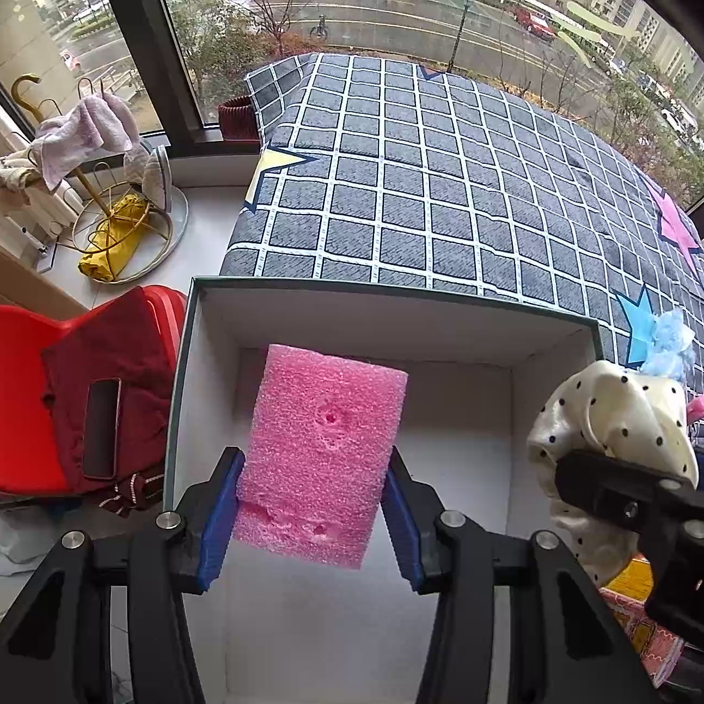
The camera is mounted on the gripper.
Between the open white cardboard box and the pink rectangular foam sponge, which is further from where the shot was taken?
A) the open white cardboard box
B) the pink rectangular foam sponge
A)
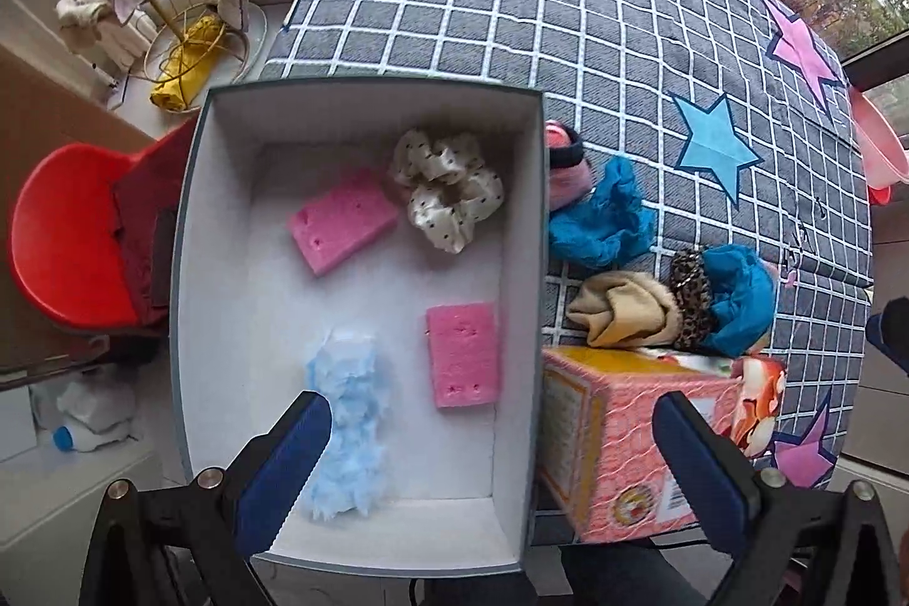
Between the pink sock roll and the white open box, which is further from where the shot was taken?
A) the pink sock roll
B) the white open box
A)
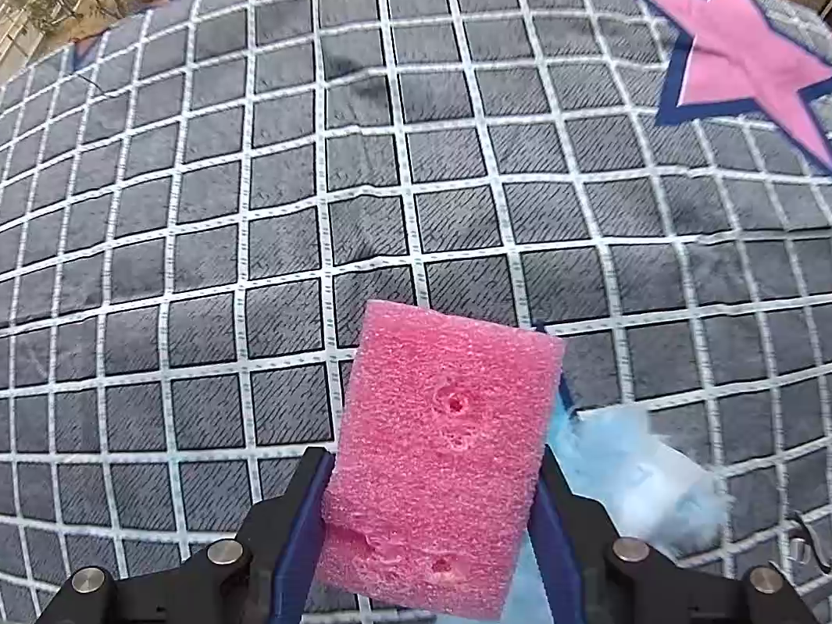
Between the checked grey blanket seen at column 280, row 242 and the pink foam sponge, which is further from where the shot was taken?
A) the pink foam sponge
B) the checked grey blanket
B)
